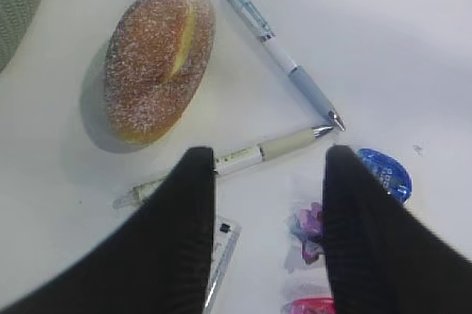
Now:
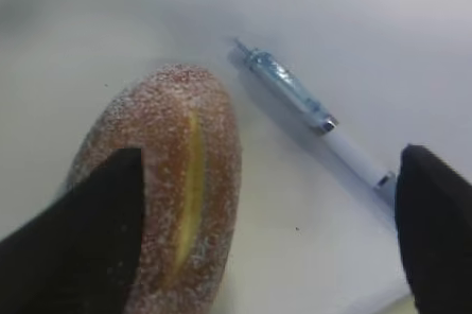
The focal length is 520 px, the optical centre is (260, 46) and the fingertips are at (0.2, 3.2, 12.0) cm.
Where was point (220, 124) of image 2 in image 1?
[206, 11]
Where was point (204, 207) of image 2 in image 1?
[191, 46]
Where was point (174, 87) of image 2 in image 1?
out of view
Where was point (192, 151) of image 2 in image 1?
[189, 19]
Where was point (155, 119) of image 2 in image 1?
[171, 0]
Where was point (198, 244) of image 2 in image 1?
[185, 63]
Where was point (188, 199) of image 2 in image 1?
[183, 42]
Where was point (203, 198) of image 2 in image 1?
[191, 42]
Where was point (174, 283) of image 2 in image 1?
[169, 81]
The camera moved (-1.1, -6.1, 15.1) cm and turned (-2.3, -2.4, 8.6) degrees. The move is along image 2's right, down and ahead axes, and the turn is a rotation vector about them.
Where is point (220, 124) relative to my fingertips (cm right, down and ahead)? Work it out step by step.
Match in image 1: (206, 11)
Lens distortion: small
Corrected for the turn = (206, 11) rotated by (2.3, 2.4, -8.6) degrees = (222, -3)
Shift in y = -3 - 124 = -127 px
Pixels from centre = -3 - 46 = -49 px
Depth = (focal length × move down - pixels from centre × move ahead) / shift = (520 × (-6.1) - (-49) × 15.1) / (-127) = (-3172 - (-739.9)) / (-127) = -2432.1 / (-127) = 19.2 cm
Right of the camera = (x - centre x) × depth / focal length = (220 - 260) × 19.2 / 520 = -1.5 cm
Down from the camera = (y - centre y) × depth / focal length = (124 - 46) × 19.2 / 520 = 2.9 cm
From the fingertips = (right, down, depth) - fingertips = (-1.5, 2.9, 19.2) - (0.2, 3.2, 12.0) = (-1.7, -0.3, 7.2) cm
Is that point where the fingertips would close? no
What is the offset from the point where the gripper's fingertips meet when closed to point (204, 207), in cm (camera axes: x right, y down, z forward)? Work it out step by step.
Match in image 1: (191, 46)
Lens distortion: small
Corrected for the turn = (191, 46) rotated by (2.3, 2.4, -8.6) degrees = (212, 34)
Shift in y = 34 - 207 = -173 px
Pixels from centre = 34 - 46 = -12 px
Depth = (focal length × move down - pixels from centre × move ahead) / shift = (520 × (-6.1) - (-12) × 15.1) / (-173) = (-3172 - (-181.2)) / (-173) = -2990.8 / (-173) = 17.3 cm
Right of the camera = (x - centre x) × depth / focal length = (204 - 260) × 17.3 / 520 = -1.9 cm
Down from the camera = (y - centre y) × depth / focal length = (207 - 46) × 17.3 / 520 = 5.4 cm
From the fingertips = (right, down, depth) - fingertips = (-1.9, 5.4, 17.3) - (0.2, 3.2, 12.0) = (-2.1, 2.2, 5.3) cm
Is that point where the fingertips would close? no
